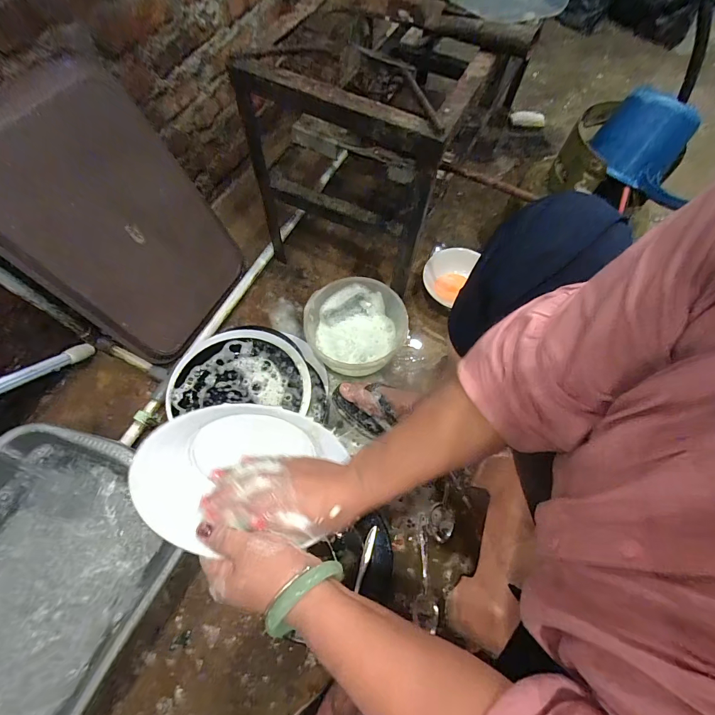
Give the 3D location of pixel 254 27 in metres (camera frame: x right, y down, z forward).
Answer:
(-0.227, -0.731, 0.799)

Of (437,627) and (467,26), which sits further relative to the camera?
(437,627)

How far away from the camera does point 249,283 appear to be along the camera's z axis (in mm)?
783

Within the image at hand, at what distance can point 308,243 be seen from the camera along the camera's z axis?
91.1 centimetres

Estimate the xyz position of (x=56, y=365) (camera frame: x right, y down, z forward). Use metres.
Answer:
(-0.543, 0.014, 0.651)

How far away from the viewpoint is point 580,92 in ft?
3.291

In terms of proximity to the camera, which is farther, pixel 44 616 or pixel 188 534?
pixel 44 616

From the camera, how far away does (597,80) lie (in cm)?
101.5

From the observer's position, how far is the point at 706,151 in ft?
3.523

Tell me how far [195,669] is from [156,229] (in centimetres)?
72.0

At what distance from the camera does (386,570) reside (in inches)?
23.38

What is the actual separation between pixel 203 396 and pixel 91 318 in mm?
213

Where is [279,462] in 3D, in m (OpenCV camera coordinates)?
(-0.079, 0.107, 0.369)

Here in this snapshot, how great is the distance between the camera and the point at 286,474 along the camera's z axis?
347 mm

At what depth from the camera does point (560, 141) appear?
40.73 inches

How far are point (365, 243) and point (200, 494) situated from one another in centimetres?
69.5

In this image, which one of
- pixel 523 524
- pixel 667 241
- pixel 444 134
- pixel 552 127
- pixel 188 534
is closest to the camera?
pixel 667 241

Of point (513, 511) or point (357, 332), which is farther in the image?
point (357, 332)

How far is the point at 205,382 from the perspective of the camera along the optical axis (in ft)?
2.154

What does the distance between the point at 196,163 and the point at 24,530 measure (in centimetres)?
74.8

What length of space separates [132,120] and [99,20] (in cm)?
12.2

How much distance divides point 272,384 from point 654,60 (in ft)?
4.919

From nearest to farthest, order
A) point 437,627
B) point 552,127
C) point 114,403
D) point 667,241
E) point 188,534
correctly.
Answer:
point 667,241
point 188,534
point 437,627
point 114,403
point 552,127
